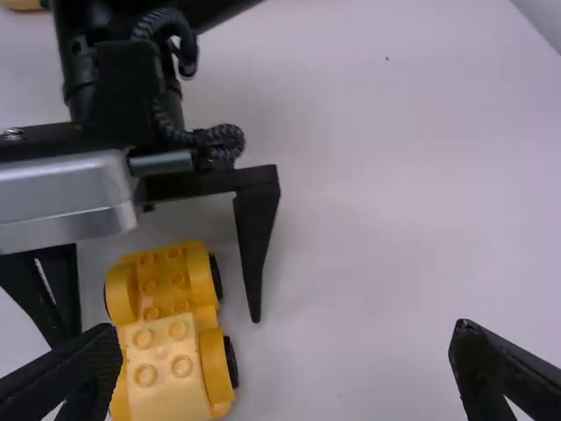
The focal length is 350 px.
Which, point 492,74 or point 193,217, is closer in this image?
point 193,217

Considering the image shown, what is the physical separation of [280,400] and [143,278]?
10.1 centimetres

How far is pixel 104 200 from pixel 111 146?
0.054ft

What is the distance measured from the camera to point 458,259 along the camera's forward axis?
22.9cm

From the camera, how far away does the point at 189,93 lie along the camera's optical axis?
0.968 ft

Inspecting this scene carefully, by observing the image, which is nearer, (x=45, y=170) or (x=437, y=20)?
(x=45, y=170)

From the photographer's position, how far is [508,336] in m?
0.206

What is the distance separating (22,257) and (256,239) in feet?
0.342

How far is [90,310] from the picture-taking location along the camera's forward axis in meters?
0.202

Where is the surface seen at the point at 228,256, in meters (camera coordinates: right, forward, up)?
(-0.035, 0.223, -0.027)

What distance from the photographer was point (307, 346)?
19.8cm

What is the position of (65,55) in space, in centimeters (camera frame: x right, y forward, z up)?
(-10.1, 15.9, 7.4)

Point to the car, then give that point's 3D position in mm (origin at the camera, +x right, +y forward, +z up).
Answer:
(168, 282), at (-62, 190, -38)

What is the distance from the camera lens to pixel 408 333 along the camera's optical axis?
204 mm

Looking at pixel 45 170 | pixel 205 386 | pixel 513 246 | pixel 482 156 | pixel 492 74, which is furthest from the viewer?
pixel 492 74

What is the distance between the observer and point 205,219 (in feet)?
0.774

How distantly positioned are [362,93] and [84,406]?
29.6 cm

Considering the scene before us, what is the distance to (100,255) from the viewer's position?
0.220 metres
